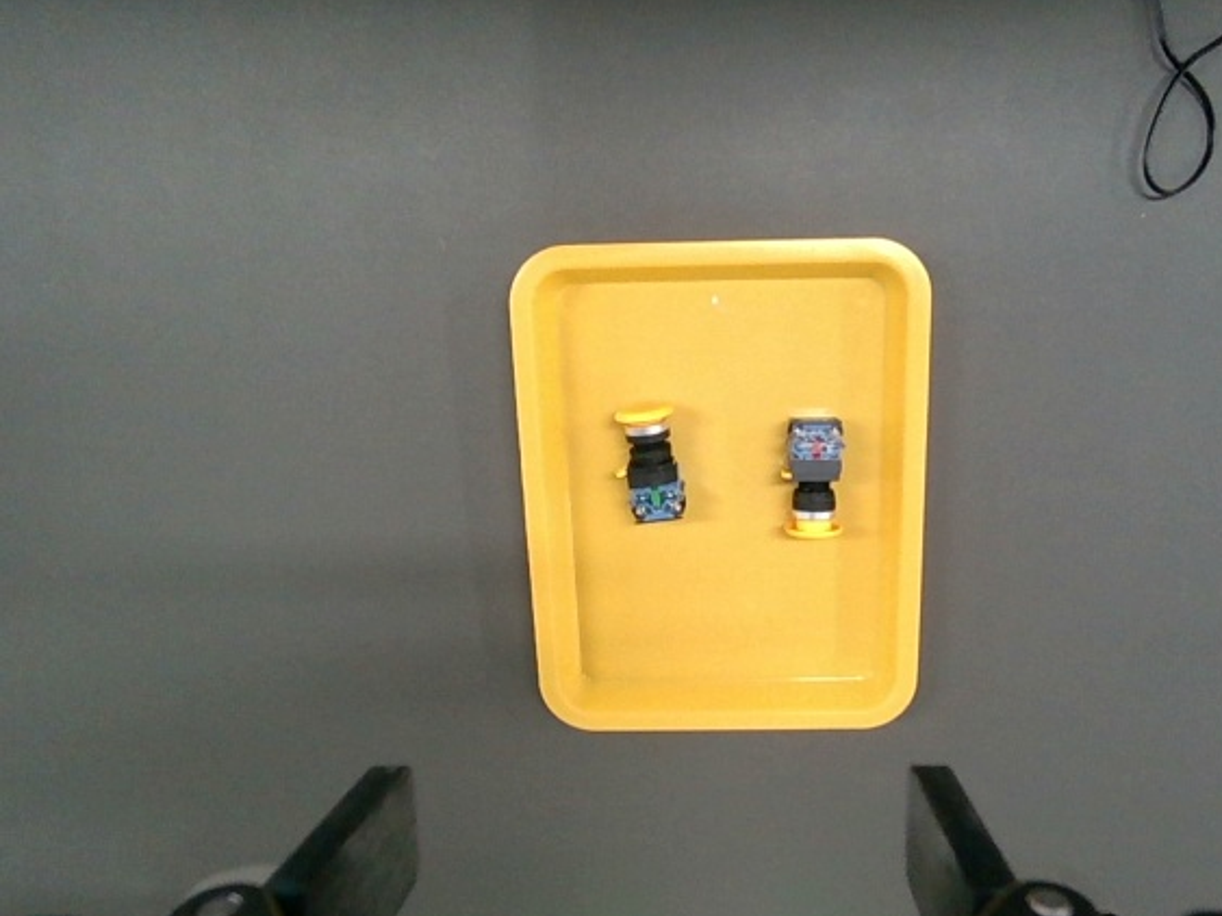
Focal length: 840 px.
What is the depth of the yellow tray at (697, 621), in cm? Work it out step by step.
True span ≈ 33.0 cm
Edges: (719, 244), (730, 728)
Span in the image = √((730 − 719)² + (728 − 244)²) = 484 px
Depth = focal length × true span ÷ span in the image = 840 × 33.0 ÷ 484 = 57.3 cm
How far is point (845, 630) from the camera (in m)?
0.60
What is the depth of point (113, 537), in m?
0.61
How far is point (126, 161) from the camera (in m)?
0.55
